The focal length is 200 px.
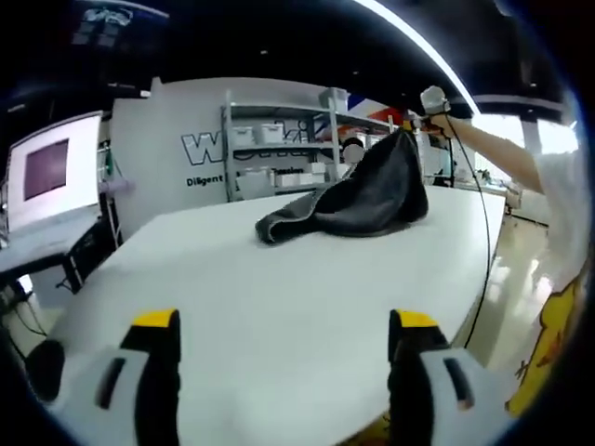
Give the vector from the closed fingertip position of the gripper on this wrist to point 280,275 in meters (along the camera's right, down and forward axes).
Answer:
(-0.020, 0.030, 0.176)

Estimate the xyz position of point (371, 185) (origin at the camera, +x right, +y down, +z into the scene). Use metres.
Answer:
(0.202, -0.102, 0.482)

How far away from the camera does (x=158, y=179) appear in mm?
2173

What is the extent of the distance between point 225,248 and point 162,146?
8.656ft

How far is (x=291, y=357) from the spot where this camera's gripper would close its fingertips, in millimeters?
75

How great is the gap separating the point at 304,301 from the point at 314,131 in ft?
11.665

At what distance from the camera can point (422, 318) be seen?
0.271 feet

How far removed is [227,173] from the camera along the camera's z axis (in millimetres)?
2666

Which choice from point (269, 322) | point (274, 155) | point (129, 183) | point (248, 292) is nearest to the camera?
point (269, 322)

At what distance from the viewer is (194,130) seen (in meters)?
2.325

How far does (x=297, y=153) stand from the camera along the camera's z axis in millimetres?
3211

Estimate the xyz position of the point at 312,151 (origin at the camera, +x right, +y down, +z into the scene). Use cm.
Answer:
(32.4, -128.7, 331.8)

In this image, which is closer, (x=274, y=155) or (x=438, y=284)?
(x=438, y=284)

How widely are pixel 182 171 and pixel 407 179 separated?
108.21 inches

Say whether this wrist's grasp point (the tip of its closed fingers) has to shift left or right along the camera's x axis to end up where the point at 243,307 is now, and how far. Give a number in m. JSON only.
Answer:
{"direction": "left", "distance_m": 0.062}

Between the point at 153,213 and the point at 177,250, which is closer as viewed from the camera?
the point at 177,250

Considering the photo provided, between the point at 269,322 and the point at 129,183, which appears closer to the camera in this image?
the point at 269,322

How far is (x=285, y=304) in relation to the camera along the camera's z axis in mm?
229

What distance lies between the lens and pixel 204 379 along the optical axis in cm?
11.6

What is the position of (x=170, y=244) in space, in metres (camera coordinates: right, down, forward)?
(-0.348, 0.058, 0.467)

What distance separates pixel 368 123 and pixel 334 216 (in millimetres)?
3643

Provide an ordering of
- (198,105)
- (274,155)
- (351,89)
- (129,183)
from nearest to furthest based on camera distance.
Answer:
(129,183) → (198,105) → (274,155) → (351,89)

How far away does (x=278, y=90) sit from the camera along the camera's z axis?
2.831m

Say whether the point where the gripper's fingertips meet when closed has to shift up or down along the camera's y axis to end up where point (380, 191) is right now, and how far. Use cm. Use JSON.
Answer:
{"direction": "up", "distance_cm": 13.5}

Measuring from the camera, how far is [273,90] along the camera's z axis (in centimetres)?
279.1

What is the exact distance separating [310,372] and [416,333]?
4.12 inches

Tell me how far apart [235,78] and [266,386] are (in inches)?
138.97
